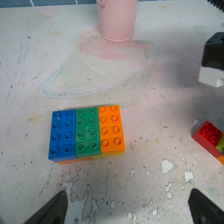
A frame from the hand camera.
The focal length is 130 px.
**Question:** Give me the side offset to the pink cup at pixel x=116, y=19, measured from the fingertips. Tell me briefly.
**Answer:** Should be 0.026 metres to the left.

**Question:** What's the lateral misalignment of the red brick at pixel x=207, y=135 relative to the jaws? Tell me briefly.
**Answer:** Close to 0.125 metres to the right.

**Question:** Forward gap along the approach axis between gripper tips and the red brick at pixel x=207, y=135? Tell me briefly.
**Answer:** The red brick at pixel x=207, y=135 is 0.105 metres ahead.

